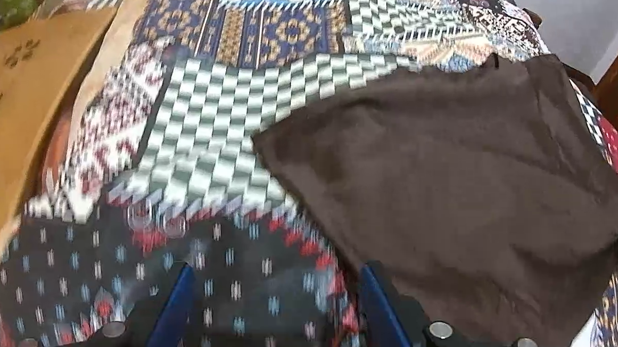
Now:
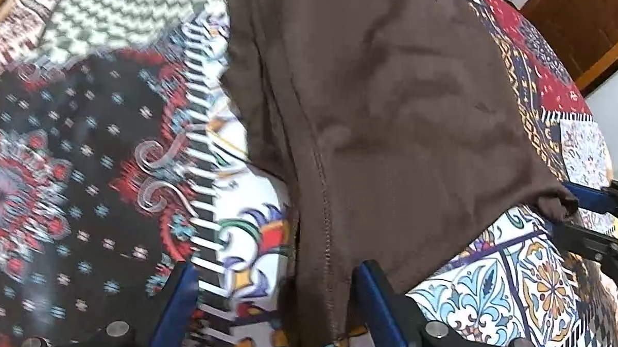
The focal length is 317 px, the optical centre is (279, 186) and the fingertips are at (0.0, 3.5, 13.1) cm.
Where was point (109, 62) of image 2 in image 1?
[252, 237]
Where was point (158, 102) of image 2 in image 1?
[327, 323]
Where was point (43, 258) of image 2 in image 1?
out of view
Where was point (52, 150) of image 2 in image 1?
[184, 342]
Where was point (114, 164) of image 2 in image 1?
out of view
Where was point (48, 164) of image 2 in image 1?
out of view
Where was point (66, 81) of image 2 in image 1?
[190, 239]
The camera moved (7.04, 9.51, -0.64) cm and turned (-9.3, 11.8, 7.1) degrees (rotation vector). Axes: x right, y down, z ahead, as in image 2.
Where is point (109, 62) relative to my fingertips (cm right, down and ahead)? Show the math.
Match in image 1: (252, 237)
Lens distortion: too large to triangulate
Depth ≈ 19.2 cm
Right of the camera ≈ -12.2 cm
Down from the camera ≈ -9.0 cm
Offset = (right, down, depth) − fingertips = (-12.2, -9.0, 19.2) − (0.0, 3.5, 13.1) = (-12.2, -12.5, 6.1) cm
Between the fingers? no
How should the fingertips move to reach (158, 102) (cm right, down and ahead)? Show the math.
Match in image 1: (327, 323)
Lens distortion: too large to triangulate
Depth ≈ 17.5 cm
Right of the camera ≈ -7.2 cm
Down from the camera ≈ -5.1 cm
Offset = (right, down, depth) − fingertips = (-7.2, -5.1, 17.5) − (0.0, 3.5, 13.1) = (-7.2, -8.6, 4.4) cm
Between the fingers? no
